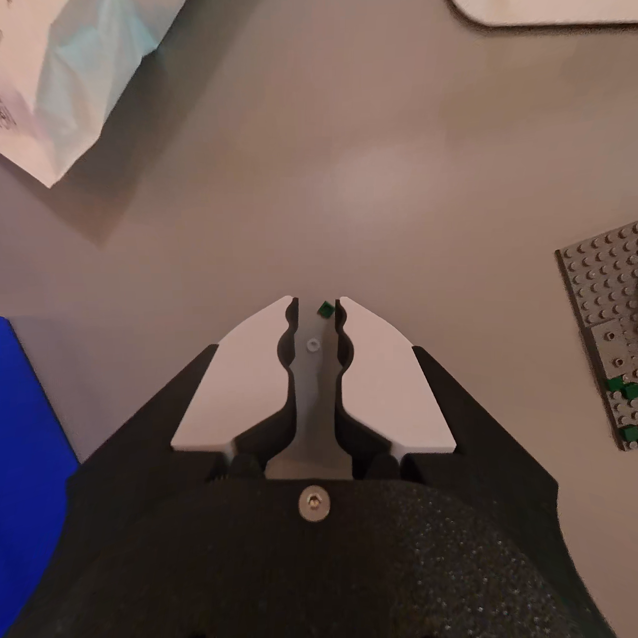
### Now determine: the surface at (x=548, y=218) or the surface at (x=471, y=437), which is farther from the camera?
The more distant is the surface at (x=548, y=218).

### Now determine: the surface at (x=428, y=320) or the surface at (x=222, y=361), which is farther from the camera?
The more distant is the surface at (x=428, y=320).

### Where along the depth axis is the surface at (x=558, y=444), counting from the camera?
16.5 cm or so.

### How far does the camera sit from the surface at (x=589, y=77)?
Close to 15.3 cm.

